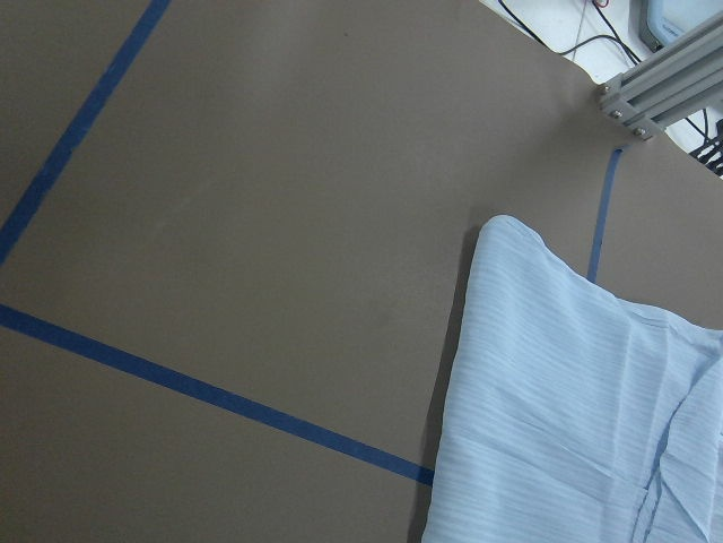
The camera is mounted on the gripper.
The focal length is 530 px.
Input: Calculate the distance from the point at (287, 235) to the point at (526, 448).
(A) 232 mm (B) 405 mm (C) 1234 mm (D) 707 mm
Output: (A) 232 mm
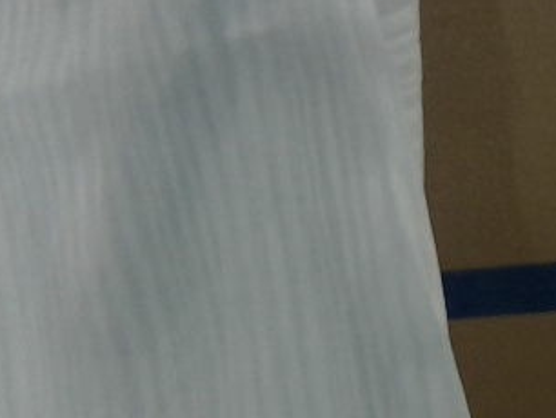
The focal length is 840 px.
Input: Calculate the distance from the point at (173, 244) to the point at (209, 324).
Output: 18 mm
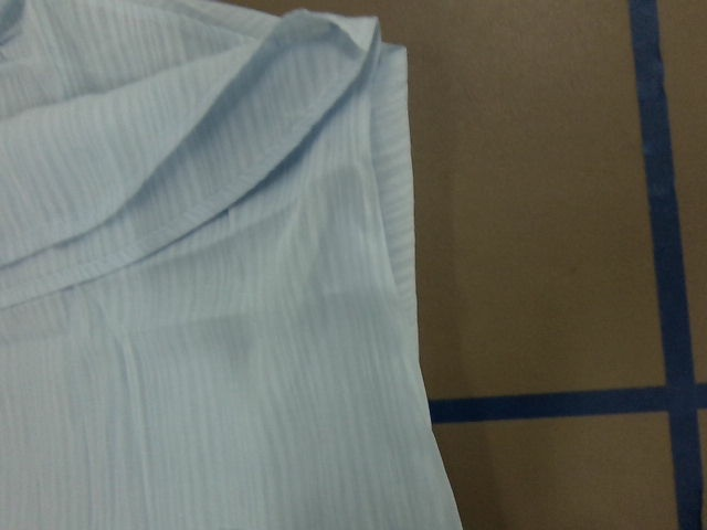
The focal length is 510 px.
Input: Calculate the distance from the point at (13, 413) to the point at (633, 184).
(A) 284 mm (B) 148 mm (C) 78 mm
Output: (A) 284 mm
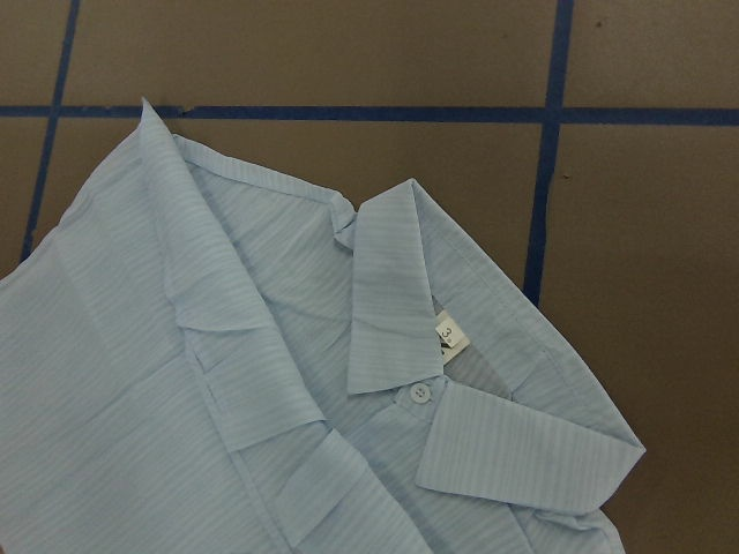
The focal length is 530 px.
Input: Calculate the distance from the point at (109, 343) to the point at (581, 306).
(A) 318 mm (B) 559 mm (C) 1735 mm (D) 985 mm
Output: (A) 318 mm
